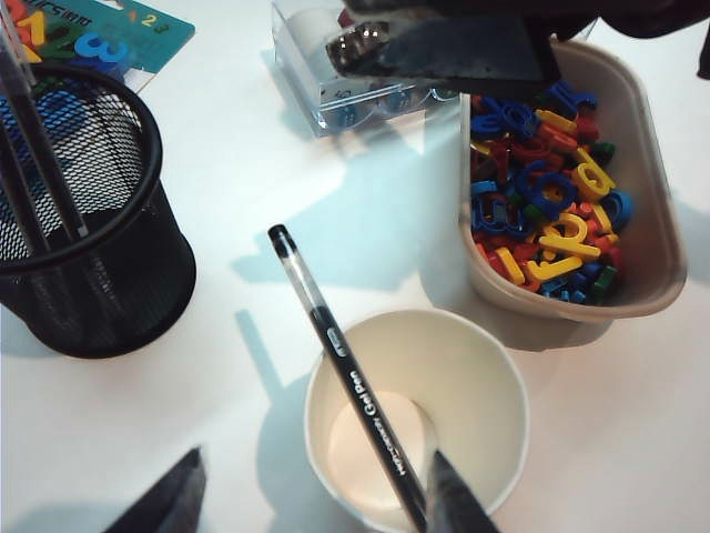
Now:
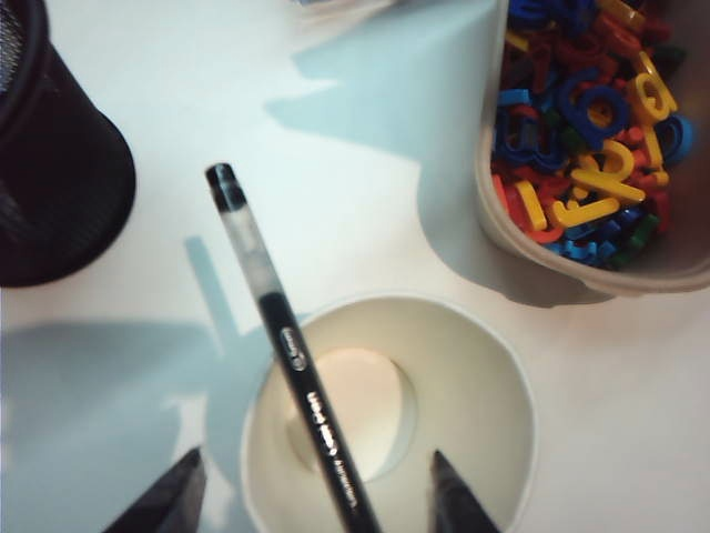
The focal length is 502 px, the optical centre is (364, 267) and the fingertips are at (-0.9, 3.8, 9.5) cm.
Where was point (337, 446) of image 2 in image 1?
[375, 409]
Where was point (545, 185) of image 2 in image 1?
[518, 249]
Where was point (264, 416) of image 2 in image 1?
[316, 419]
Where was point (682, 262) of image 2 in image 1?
[639, 296]
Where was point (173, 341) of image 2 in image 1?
[227, 392]
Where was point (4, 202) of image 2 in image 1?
[105, 282]
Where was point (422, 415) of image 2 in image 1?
[442, 446]
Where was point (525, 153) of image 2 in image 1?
[498, 225]
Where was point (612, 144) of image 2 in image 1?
[568, 216]
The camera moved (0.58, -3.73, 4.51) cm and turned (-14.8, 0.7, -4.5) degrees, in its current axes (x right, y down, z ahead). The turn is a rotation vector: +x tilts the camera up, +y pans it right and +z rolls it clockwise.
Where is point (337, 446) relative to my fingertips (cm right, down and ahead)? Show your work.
Match in image 1: (375, 409)
Lens distortion: small
Corrected for the turn = (375, 409) rotated by (14.8, -0.7, 4.5) degrees = (363, 276)
Shift in y = 276 − 446 = -170 px
Pixels from centre = 276 − 267 = 9 px
Depth = (focal length × move down − pixels from centre × move ahead) ÷ shift = (502 × (-3.73) − 9 × 4.51) ÷ (-170) = (-1872.46 − 40.59) ÷ (-170) = -1913.05 ÷ (-170) = 11.3 cm
Right of the camera = (x − centre x) × depth ÷ focal length = (337 − 364) × 11.3 ÷ 502 = -0.6 cm
Down from the camera = (y − centre y) × depth ÷ focal length = (446 − 267) × 11.3 ÷ 502 = 4.0 cm
From the fingertips = (right, down, depth) − fingertips = (-0.6, 4.0, 11.3) − (-0.9, 3.8, 9.5) = (0.3, 0.2, 1.8) cm
If I closed now, would that point be between the fingertips? maybe
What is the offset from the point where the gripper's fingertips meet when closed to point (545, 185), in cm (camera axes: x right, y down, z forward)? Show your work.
Match in image 1: (518, 249)
Lens distortion: small
Corrected for the turn = (518, 249) rotated by (14.8, -0.7, 4.5) degrees = (524, 128)
Shift in y = 128 − 185 = -57 px
Pixels from centre = 128 − 267 = -139 px
Depth = (focal length × move down − pixels from centre × move ahead) ÷ shift = (502 × (-3.73) − (-139) × 4.51) ÷ (-57) = (-1872.46 − (-626.89)) ÷ (-57) = -1245.57 ÷ (-57) = 21.9 cm
Right of the camera = (x − centre x) × depth ÷ focal length = (545 − 364) × 21.9 ÷ 502 = 7.9 cm
Down from the camera = (y − centre y) × depth ÷ focal length = (185 − 267) × 21.9 ÷ 502 = -3.6 cm
From the fingertips = (right, down, depth) − fingertips = (7.9, -3.6, 21.9) − (-0.9, 3.8, 9.5) = (8.8, -7.4, 12.4) cm
If I closed now, would that point be between the fingertips? no
